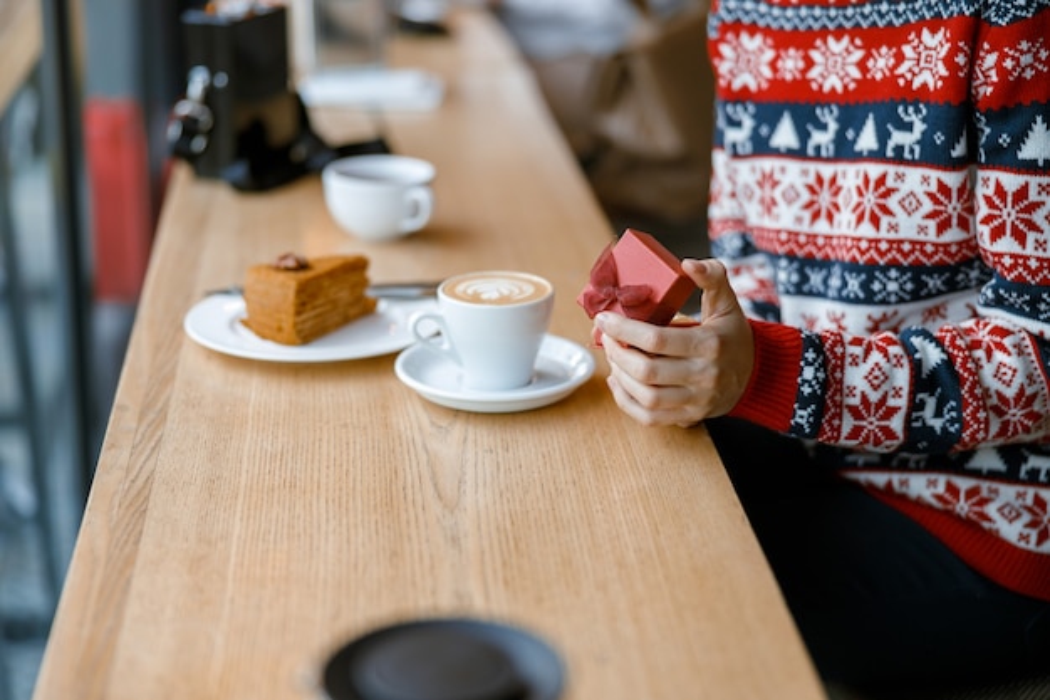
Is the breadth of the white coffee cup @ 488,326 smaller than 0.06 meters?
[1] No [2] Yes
[1] No

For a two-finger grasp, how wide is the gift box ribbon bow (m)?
0.05 meters

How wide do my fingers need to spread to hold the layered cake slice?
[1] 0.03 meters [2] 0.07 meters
[2] 0.07 meters

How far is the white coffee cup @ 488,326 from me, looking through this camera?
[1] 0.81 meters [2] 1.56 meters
[2] 1.56 meters

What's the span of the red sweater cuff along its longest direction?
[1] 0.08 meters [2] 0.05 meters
[1] 0.08 meters

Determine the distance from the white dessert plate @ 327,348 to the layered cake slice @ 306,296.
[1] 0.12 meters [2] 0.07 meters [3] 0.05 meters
[3] 0.05 meters

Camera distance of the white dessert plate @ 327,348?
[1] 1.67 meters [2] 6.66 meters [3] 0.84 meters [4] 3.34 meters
[1] 1.67 meters

